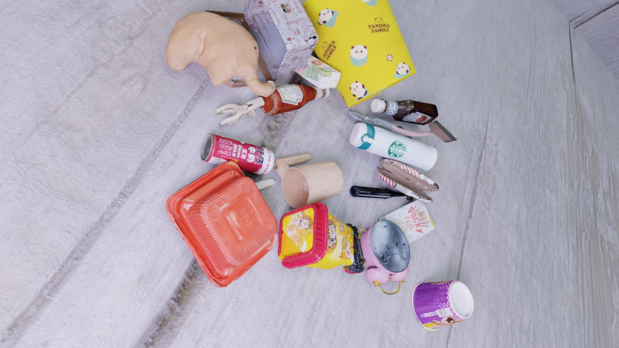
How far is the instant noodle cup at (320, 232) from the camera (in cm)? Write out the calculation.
Edge pixels: (278, 236), (353, 236)
Physical size parallel to the image plane: about 14.4 cm
Size in pixels = 353 - 278 = 75 px
Focal length: about 440 px
Distance = focal length * physical size / size in pixels = 440 * 14.4 / 75 = 84.5 cm
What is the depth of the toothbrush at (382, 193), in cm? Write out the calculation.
Edge pixels: (349, 193), (413, 197)
Physical size parallel to the image plane: about 15.3 cm
Size in pixels = sqrt((413 - 349)^2 + (197 - 193)^2) = 64 px
Distance = focal length * physical size / size in pixels = 440 * 15.3 / 64 = 105.2 cm
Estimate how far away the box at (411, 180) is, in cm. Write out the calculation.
Edge pixels: (376, 170), (432, 200)
Physical size parallel to the image plane: about 15.7 cm
Size in pixels = sqrt((432 - 376)^2 + (200 - 170)^2) = 64 px
Distance = focal length * physical size / size in pixels = 440 * 15.7 / 64 = 107.9 cm
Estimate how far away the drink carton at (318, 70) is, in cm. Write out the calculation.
Edge pixels: (305, 65), (337, 85)
Physical size parallel to the image plane: about 8.7 cm
Size in pixels = sqrt((337 - 305)^2 + (85 - 65)^2) = 38 px
Distance = focal length * physical size / size in pixels = 440 * 8.7 / 38 = 100.7 cm
